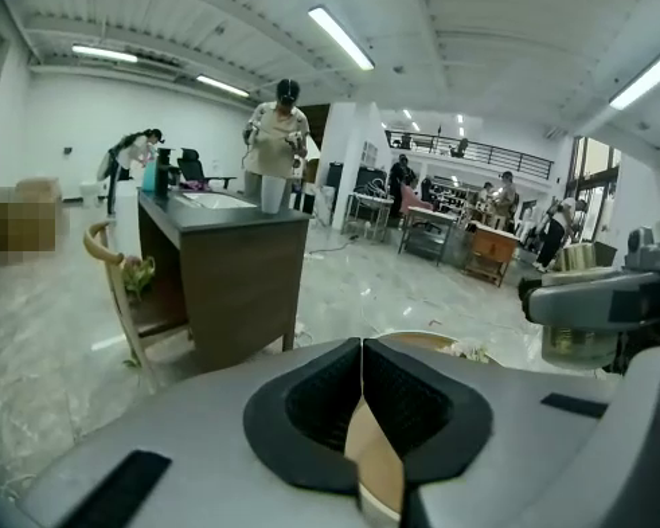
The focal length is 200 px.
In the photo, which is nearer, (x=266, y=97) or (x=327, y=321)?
(x=327, y=321)

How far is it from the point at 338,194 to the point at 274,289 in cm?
347.3

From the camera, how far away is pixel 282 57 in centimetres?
240.3

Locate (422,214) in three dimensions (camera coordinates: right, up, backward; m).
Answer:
(1.394, 0.742, -2.790)

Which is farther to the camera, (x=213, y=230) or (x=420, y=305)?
(x=420, y=305)

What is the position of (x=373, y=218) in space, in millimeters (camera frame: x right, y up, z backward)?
(772, 827, -3544)

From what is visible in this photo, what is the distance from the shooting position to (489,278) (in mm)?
2640

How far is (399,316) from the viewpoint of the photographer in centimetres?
153.5

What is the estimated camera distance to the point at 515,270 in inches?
100.10

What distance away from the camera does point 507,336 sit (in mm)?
1350

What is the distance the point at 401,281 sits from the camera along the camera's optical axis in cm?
216.1

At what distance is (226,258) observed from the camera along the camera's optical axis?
0.552m

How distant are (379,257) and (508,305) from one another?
1804mm

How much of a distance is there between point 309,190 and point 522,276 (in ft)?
13.217

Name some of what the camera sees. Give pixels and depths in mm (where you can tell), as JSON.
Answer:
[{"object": "dark desk", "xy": [231, 273], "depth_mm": 584}, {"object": "container", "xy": [584, 343]}]

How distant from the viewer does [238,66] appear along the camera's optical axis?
2.776 meters

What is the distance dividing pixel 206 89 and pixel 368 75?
3.616 metres

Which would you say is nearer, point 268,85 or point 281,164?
point 281,164
